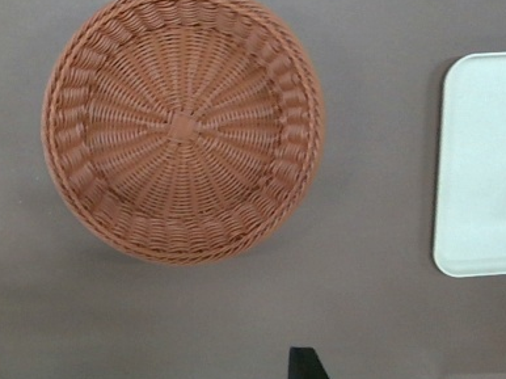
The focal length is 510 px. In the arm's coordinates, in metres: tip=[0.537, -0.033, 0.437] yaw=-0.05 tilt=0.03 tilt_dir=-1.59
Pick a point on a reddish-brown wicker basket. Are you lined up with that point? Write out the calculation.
Reddish-brown wicker basket: pixel (184, 118)
Where the gripper would land: (167, 163)
Error right in the image ≈ 0.019 m
Error up in the image ≈ 0.051 m
Image right, in the arm's axes = (cos(yaw), sin(yaw)) = (cos(-0.05), sin(-0.05)) = (0.999, -0.050)
Image up, in the arm's axes = (-sin(yaw), cos(yaw)) = (0.050, 0.999)
Move = error right × image right + error up × image up = 0.019 × (0.999, -0.050) + 0.051 × (0.050, 0.999) = (0.022, 0.050) m
Target = tip + move = (0.537, -0.033) + (0.022, 0.050) = (0.559, 0.017) m
Length of the move = √(0.022² + 0.050²) = 0.055 m
Lined up (within 0.02 m)? 0.055 ≥ 0.02, so no
